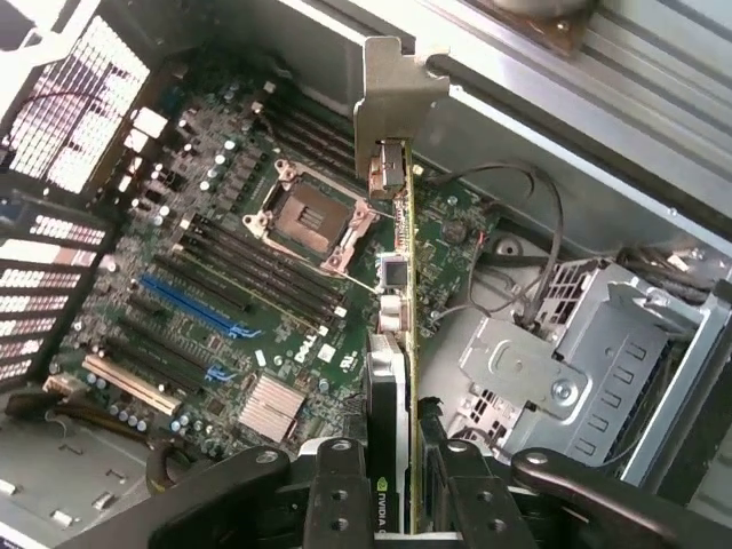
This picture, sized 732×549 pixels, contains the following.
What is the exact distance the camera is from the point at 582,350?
12.37 inches

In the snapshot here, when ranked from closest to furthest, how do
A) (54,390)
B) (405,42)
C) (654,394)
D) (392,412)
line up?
1. (392,412)
2. (405,42)
3. (654,394)
4. (54,390)

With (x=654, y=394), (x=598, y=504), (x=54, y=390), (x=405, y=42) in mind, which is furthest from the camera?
(x=54, y=390)

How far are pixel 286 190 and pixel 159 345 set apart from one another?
17.2 centimetres

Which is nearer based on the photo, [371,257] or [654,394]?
[654,394]

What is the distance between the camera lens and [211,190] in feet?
1.272

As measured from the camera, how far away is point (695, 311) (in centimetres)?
25.7

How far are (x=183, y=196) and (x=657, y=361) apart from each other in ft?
1.299

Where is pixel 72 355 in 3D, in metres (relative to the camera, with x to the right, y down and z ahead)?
(-0.252, 0.065, 0.384)

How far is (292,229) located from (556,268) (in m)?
0.230

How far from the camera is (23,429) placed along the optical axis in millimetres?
319

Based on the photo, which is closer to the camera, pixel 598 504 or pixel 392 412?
pixel 598 504

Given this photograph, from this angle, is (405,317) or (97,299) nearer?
(405,317)

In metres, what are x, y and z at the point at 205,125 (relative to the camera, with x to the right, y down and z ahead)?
(-0.139, -0.135, 0.391)

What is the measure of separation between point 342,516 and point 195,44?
374mm

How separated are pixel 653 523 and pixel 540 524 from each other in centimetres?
2.4

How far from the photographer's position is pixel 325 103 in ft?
1.288

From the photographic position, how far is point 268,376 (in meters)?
0.381

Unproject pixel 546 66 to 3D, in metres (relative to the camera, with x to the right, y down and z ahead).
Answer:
(0.172, -0.203, 0.424)

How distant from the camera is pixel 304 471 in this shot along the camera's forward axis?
0.105 m

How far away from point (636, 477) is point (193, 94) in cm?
43.1

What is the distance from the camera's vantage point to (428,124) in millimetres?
323

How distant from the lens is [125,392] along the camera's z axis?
381 millimetres
